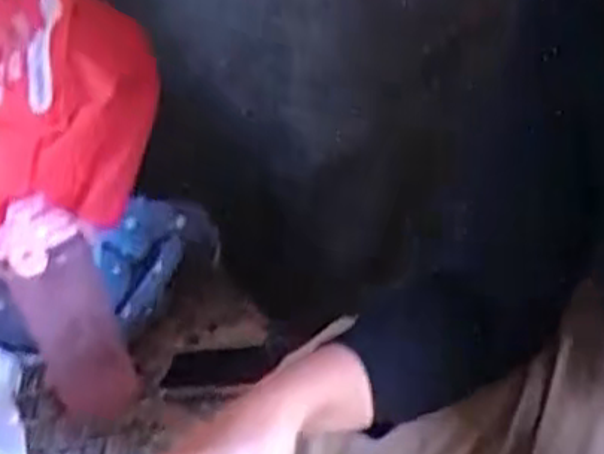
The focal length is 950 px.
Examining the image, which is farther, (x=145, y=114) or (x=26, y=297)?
(x=145, y=114)

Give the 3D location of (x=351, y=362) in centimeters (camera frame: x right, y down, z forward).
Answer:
(3.3, 8.9, 62.3)

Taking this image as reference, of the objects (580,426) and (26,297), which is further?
(26,297)

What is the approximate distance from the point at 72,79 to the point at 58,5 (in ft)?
0.294

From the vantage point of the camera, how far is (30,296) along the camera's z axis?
0.922m

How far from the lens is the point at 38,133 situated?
85.6 centimetres

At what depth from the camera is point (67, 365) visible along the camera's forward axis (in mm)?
935

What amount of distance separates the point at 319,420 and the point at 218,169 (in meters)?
0.413

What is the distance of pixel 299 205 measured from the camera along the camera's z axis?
945 millimetres

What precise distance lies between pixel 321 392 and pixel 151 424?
0.295 m

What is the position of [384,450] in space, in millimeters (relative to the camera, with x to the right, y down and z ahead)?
(57, 156, 659)

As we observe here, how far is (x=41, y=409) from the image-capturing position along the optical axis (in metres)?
0.950

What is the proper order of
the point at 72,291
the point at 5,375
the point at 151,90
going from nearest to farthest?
the point at 5,375
the point at 72,291
the point at 151,90

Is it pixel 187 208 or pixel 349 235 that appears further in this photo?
pixel 187 208

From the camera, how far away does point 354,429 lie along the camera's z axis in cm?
65.1

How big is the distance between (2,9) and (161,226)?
0.877 feet

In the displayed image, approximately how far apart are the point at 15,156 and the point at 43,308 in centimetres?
15.2

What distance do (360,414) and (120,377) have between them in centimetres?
34.0

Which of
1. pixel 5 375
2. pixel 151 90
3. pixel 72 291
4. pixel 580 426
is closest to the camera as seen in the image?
pixel 580 426

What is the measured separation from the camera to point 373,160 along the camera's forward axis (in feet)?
2.632

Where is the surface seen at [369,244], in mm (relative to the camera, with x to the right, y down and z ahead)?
(65, 17, 913)

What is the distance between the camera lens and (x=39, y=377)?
94.3 cm

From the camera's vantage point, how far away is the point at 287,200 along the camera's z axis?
953 millimetres
